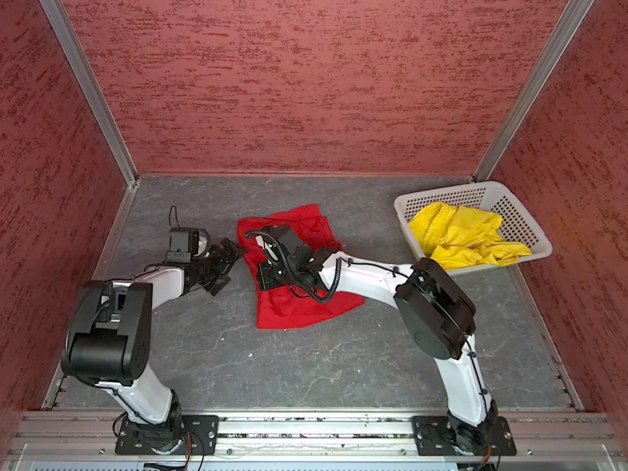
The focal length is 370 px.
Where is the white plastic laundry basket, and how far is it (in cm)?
(517, 223), 103.8 cm
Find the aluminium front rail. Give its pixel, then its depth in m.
(572, 437), 0.769 m
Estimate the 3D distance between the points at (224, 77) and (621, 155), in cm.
92.1
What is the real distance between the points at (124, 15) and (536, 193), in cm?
116.2
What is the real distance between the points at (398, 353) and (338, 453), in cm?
25.5
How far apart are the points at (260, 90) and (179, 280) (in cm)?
58.7
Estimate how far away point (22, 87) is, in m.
0.769
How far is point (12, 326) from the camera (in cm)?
73.7
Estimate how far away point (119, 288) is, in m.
0.530
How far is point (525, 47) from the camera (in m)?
0.938
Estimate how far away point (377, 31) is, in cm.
89.0
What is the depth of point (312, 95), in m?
1.036
